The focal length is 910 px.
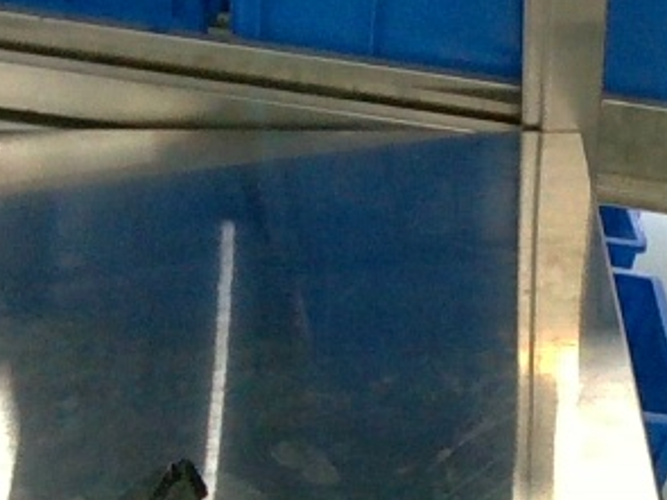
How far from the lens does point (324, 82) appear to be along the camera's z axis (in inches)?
31.95

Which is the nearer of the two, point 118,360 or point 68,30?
point 118,360

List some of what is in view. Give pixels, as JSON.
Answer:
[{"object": "bare steel table", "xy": [369, 331]}]

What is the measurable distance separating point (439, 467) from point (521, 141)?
39.9 cm

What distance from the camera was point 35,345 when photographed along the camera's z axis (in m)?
0.522

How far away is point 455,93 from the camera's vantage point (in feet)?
2.616

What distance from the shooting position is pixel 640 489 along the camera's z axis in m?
0.377

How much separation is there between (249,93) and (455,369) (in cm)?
41.4

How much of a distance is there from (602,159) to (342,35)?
26.1 centimetres

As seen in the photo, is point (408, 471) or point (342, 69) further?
point (342, 69)

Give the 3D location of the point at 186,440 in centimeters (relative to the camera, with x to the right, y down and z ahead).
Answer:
(-6.8, 9.0, 43.8)

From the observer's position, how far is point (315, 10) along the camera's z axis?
82.4cm

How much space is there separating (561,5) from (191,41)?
1.063ft

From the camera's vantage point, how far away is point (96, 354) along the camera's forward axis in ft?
1.667

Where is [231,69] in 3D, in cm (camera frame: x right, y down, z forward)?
(-8.7, -15.8, 82.2)

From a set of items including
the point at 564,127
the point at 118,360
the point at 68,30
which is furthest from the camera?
the point at 68,30

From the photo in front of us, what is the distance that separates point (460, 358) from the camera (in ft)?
1.570

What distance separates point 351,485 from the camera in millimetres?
400
